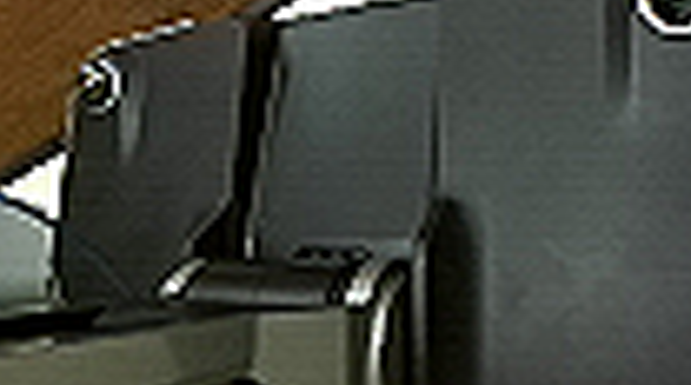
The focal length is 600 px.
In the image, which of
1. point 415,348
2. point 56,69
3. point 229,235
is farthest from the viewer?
point 56,69

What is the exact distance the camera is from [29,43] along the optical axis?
3.605ft

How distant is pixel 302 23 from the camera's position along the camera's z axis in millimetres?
593

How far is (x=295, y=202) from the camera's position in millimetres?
538

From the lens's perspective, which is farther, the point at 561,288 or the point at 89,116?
the point at 89,116

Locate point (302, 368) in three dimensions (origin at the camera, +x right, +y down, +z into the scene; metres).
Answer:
(-0.023, 0.094, 0.319)

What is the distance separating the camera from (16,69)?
111.6 cm

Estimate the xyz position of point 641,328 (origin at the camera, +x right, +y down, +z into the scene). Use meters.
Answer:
(0.185, 0.085, 0.362)

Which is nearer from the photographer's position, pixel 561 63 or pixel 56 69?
pixel 561 63

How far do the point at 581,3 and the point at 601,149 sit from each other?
10.8 centimetres

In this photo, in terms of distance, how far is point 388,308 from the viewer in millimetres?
363

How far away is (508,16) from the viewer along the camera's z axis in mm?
442

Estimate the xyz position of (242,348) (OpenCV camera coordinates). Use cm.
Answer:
(-4.9, 7.5, 29.0)

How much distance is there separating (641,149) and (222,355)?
0.295 meters

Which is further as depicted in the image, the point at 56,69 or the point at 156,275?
the point at 56,69

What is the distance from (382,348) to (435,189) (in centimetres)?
13.7

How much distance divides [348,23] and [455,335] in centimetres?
31.7

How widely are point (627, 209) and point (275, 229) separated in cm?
29.2

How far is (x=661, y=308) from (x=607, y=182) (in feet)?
0.288

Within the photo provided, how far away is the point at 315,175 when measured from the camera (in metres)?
0.538

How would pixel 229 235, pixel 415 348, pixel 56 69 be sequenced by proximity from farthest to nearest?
pixel 56 69 > pixel 229 235 > pixel 415 348

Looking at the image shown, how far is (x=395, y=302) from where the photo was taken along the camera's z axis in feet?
1.213

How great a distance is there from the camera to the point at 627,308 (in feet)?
1.206
